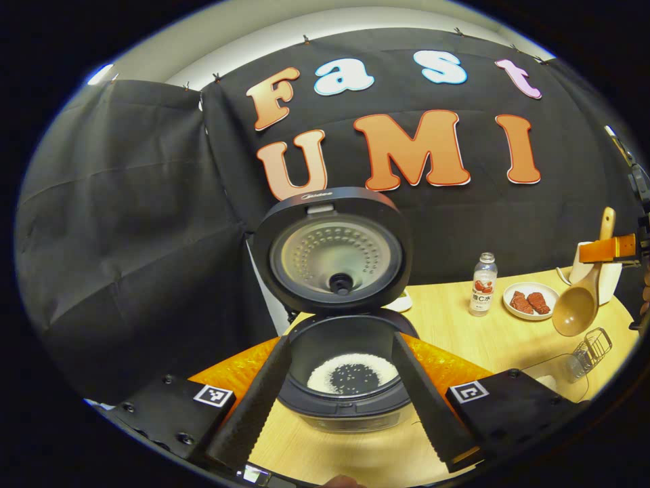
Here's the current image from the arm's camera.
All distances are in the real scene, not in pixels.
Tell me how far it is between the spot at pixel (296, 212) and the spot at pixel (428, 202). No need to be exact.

Approximately 0.55 meters.

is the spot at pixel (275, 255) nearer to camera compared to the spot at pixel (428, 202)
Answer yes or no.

Yes.

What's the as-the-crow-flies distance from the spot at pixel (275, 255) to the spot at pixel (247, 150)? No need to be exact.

Estimated: 0.79 meters.

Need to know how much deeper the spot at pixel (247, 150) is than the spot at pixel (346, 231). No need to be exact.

The spot at pixel (247, 150) is farther by 0.57 meters.

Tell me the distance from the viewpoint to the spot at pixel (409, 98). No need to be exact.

0.54 meters from the camera.

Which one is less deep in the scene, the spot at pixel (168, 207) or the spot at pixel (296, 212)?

The spot at pixel (296, 212) sits closer.

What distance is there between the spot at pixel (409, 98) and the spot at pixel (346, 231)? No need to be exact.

Straight line: 0.65 meters.

